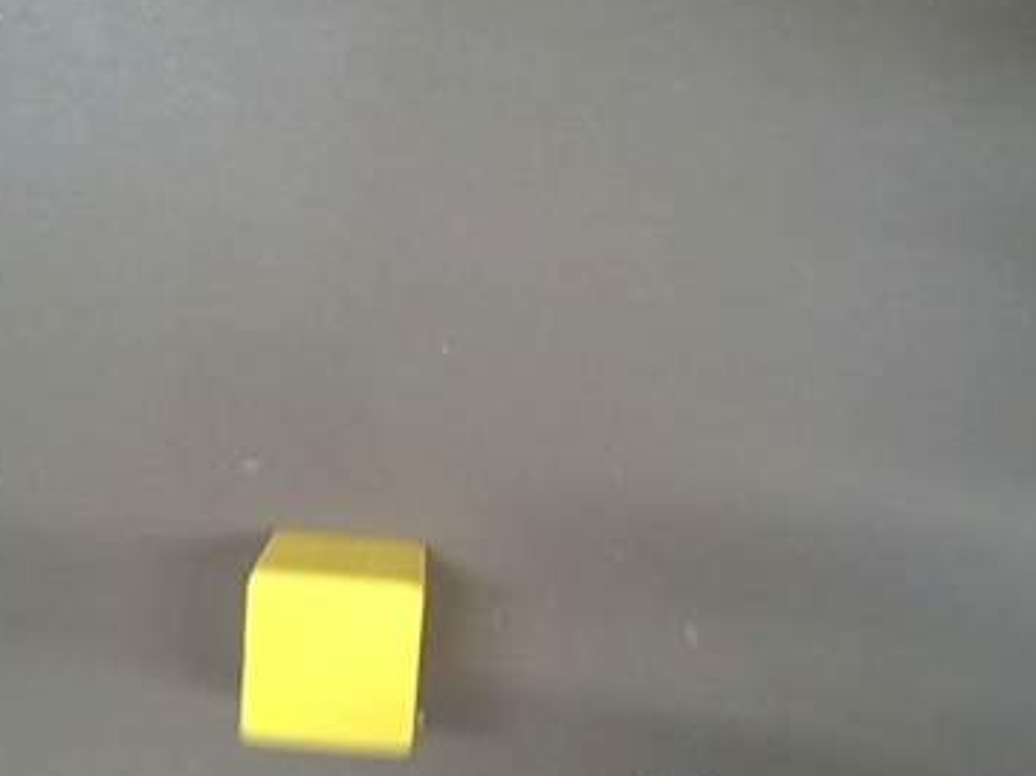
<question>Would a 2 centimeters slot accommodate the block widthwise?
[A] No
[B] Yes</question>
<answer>[A]</answer>
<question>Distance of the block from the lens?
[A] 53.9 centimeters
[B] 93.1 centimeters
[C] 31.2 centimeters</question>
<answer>[C]</answer>
